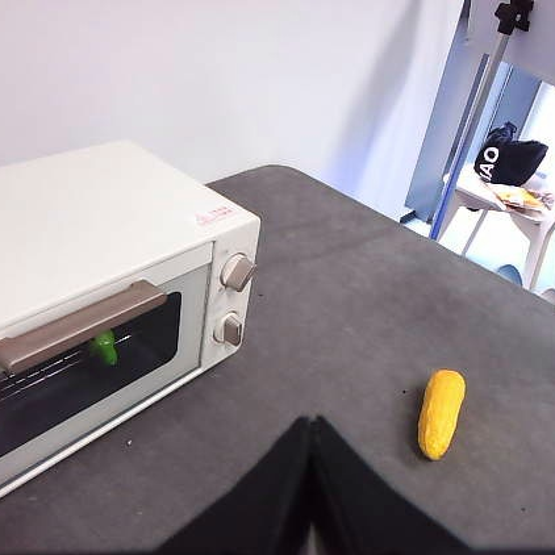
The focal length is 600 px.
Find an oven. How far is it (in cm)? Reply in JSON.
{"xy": [51, 316], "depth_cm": 43.6}
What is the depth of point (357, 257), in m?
0.978
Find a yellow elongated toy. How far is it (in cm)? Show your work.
Position in the image: (442, 413)
Opposite edges: (419, 409), (457, 419)
Apparent size = sqrt((457 - 419)^2 + (419 - 409)^2) = 39 px
True size: about 4.3 cm
Depth = focal length * true size / apparent size = 600 * 4.3 / 39 = 66.2 cm
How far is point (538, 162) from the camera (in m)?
2.232
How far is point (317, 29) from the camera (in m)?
1.121
